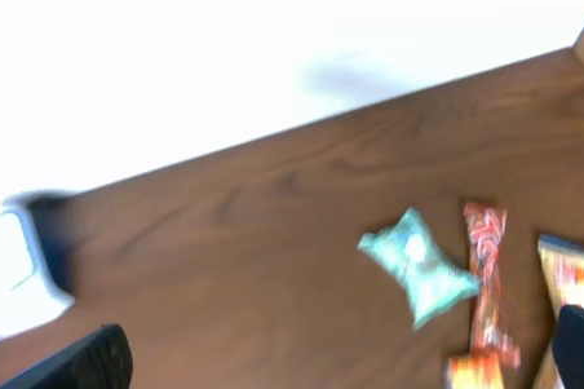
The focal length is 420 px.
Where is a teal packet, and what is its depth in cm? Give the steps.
Pixel: (403, 250)
Opposite edges: (392, 226), (448, 308)
Apparent size = √((448 − 392)² + (308 − 226)²) = 99 px
Real size ≈ 11.0 cm
Depth = focal length × real size ÷ apparent size = 420 × 11.0 ÷ 99 = 46.7 cm
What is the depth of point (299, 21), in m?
0.410
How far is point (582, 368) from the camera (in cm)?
8.0
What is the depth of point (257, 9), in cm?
38.2
